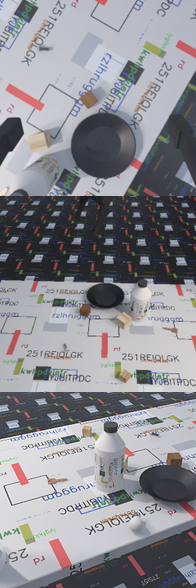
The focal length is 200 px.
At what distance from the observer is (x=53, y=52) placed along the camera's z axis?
482 millimetres

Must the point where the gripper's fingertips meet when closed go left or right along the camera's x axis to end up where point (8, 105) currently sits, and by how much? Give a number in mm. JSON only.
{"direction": "left", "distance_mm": 213}

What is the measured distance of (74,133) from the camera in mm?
449

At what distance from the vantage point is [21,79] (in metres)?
0.48

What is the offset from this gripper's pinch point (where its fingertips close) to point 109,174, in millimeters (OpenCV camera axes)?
(29, 155, 301)

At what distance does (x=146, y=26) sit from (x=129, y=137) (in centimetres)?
27.1

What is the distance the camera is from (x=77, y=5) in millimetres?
485

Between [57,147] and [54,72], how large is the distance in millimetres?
180

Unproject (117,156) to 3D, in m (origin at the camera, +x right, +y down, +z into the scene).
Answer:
(0.046, 0.137, 0.458)

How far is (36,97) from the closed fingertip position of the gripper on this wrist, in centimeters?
37.0

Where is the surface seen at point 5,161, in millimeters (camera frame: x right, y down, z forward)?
(-220, 152, 476)

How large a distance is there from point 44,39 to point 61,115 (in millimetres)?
193

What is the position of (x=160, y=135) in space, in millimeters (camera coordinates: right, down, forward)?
(354, 214, 1089)

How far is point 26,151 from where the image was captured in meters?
0.47

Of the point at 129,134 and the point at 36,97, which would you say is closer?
the point at 129,134

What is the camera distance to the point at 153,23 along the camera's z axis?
47.3cm

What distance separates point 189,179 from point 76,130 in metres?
0.92

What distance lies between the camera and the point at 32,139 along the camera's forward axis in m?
0.44

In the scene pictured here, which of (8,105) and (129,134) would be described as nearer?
(129,134)

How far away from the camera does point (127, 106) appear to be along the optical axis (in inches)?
18.40

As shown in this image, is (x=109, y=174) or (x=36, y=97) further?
(x=36, y=97)

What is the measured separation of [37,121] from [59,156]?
3.89 inches

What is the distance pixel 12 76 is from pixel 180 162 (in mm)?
985

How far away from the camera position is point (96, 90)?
1.551 feet
